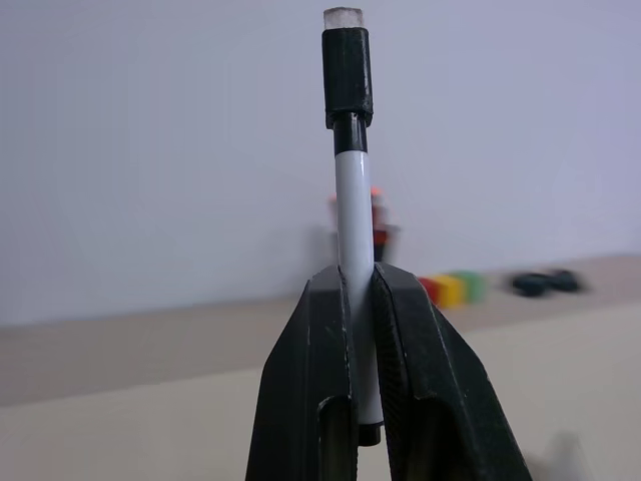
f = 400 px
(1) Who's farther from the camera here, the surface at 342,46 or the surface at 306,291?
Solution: The surface at 342,46.
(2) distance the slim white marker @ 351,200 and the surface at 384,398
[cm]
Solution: 4.6 cm.
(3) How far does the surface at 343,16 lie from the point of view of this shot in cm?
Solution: 10.4 cm.
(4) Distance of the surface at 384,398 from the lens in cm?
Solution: 7.2 cm.
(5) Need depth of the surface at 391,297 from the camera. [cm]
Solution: 7.7 cm.
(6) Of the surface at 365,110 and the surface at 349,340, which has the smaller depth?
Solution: The surface at 349,340.
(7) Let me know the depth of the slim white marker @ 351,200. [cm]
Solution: 9.7 cm.
